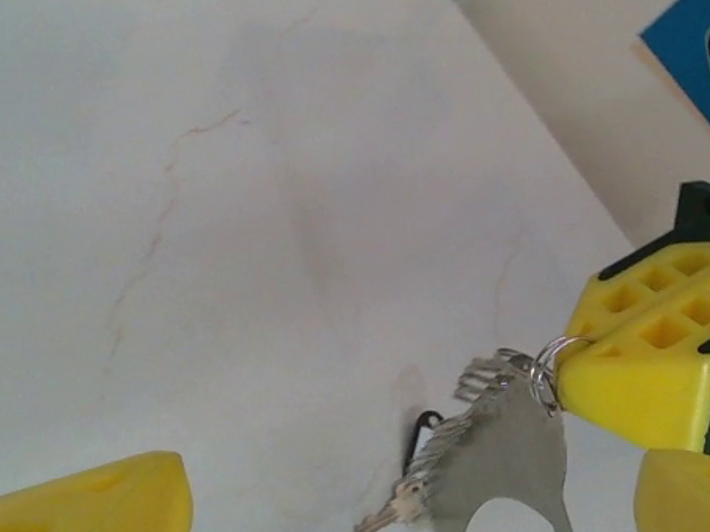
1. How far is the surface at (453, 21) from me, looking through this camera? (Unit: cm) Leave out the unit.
73.2
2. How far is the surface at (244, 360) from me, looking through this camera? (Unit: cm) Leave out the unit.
34.5
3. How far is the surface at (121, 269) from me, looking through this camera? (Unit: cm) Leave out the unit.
33.6
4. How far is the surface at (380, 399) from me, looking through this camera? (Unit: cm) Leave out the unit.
37.8
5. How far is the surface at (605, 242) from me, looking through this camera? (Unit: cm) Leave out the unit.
64.1
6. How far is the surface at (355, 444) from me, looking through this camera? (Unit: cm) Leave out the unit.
35.2
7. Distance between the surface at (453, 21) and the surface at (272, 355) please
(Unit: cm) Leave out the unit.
53.8
